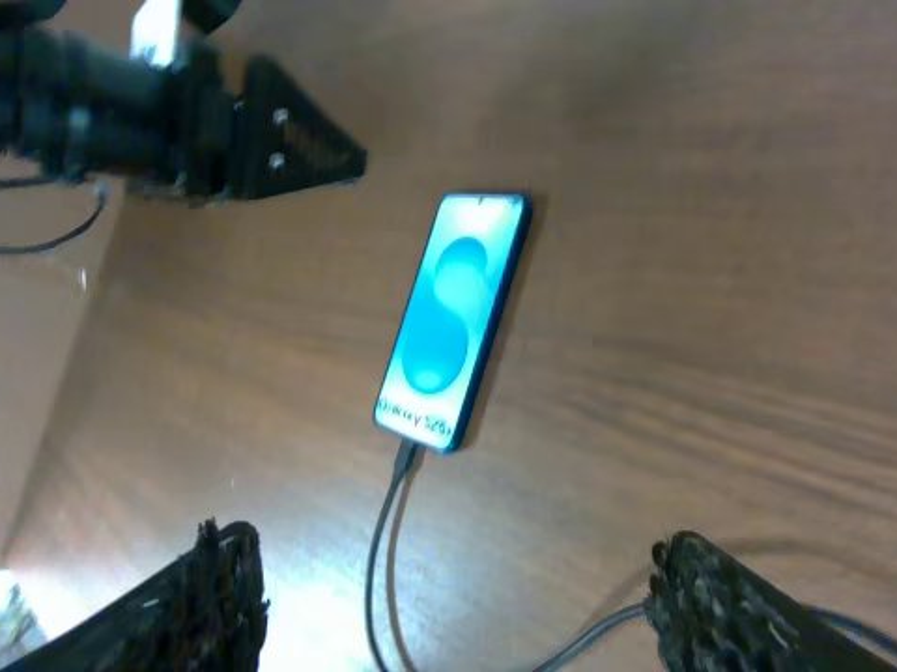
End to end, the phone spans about 15.8cm.
